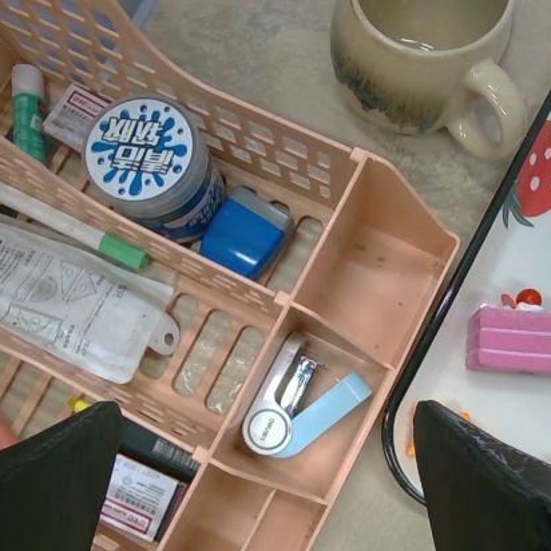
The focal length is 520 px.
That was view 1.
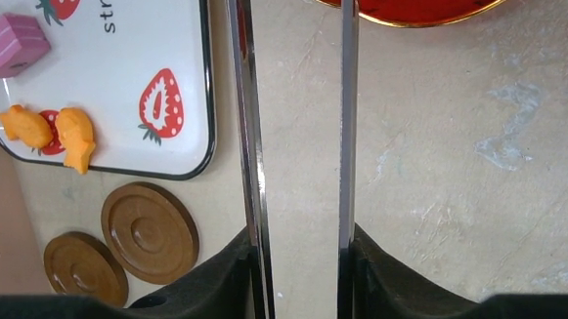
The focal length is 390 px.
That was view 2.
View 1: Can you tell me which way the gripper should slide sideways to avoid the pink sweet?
left
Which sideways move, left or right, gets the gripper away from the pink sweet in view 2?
right
